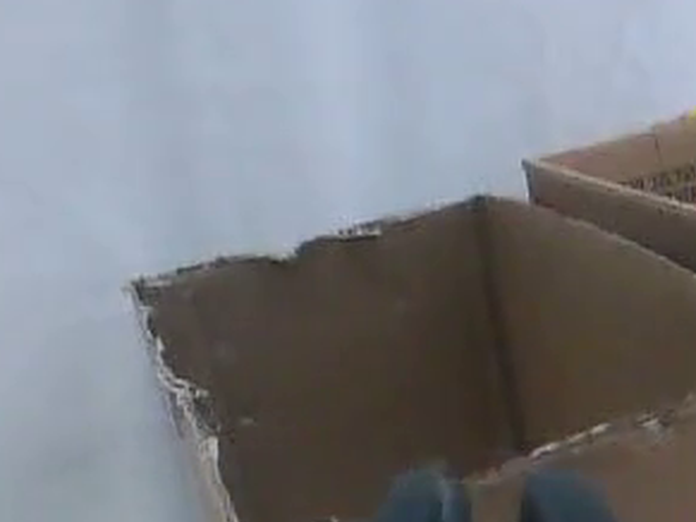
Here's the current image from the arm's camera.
From the look of it, the point at x=70, y=39 is 608 mm from the camera.
Looking through the camera, the point at x=551, y=425 is about 651 mm away.
The 3D distance between the point at x=618, y=140 and the point at x=582, y=274 comes to 143 mm.
Looking through the camera, the point at x=22, y=389 is about 639 mm away.
From the lens, the point at x=582, y=274 is about 571 mm away.
The point at x=618, y=140 appears at a camera distance of 683 mm.
